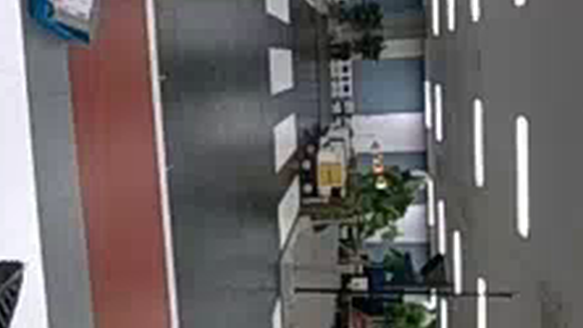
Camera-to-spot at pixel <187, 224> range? 3.59 meters
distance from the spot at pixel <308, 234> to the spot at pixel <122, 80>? 6.34 meters
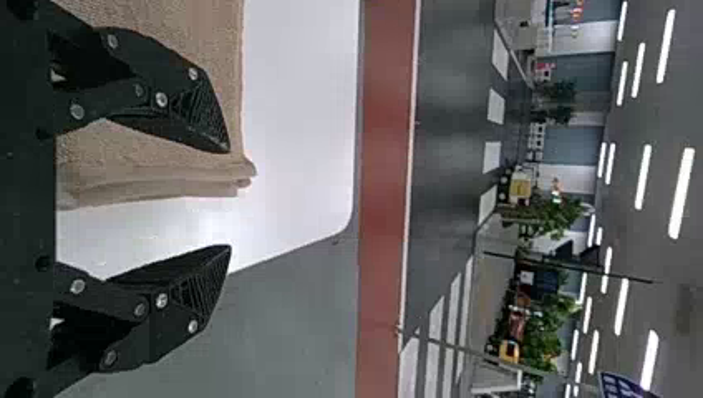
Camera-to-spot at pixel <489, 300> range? 8.45 meters
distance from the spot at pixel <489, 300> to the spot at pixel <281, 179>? 9.01 meters
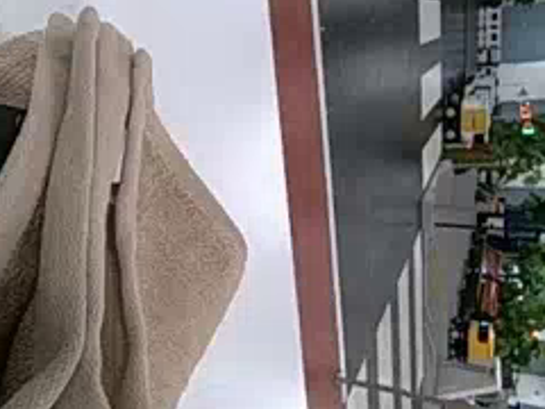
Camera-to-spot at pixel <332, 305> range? 3.43 meters
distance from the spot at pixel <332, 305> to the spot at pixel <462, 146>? 6.02 meters
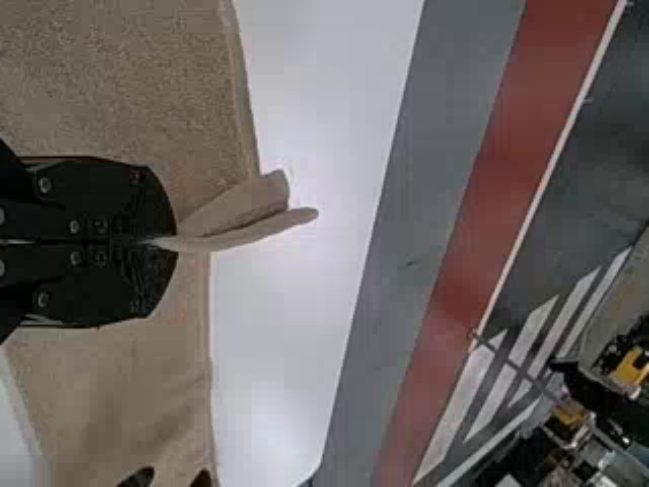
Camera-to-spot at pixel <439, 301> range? 2.86 meters
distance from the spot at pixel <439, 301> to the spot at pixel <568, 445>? 6.75 meters
